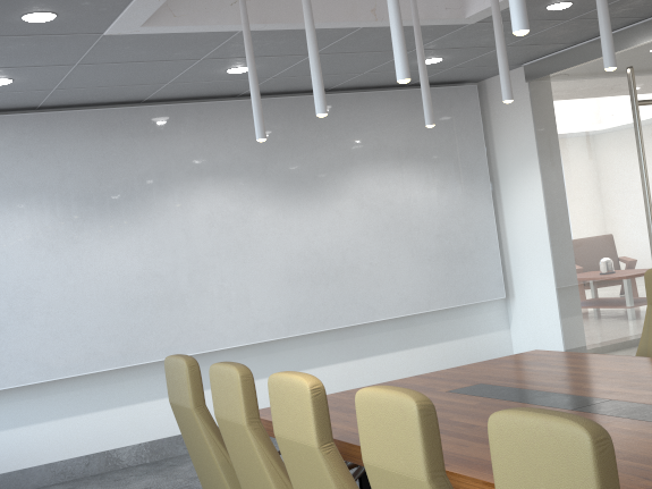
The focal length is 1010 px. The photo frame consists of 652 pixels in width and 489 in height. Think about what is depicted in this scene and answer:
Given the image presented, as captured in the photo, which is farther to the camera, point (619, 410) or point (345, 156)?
point (345, 156)

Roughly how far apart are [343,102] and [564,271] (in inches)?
117

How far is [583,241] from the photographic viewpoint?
10.3 m

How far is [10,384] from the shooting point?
923cm

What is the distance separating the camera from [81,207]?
957cm

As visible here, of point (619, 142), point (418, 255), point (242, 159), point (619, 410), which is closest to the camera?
point (619, 410)

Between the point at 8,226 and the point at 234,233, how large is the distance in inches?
84.6

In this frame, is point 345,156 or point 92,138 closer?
point 92,138

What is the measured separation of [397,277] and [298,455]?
7053 mm

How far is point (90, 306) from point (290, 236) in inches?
84.6

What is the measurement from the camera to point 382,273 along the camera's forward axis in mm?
10837

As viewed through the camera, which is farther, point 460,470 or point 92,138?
point 92,138

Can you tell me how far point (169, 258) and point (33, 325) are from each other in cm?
141

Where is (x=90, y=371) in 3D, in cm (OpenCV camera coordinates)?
(-220, 119, 952)

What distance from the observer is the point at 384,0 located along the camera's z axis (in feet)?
25.0

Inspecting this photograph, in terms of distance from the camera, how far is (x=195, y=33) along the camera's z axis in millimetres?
7278

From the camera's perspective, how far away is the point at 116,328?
31.6 ft

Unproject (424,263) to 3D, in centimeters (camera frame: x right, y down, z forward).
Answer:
(109, 21, 1106)

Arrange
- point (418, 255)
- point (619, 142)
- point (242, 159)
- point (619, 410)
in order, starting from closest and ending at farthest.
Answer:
point (619, 410)
point (619, 142)
point (242, 159)
point (418, 255)

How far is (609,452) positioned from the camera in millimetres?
2274

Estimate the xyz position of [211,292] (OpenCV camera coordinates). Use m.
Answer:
(-1.13, 0.47, 10.04)

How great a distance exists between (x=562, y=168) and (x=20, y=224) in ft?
17.7

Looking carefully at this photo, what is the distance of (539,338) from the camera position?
11235 mm
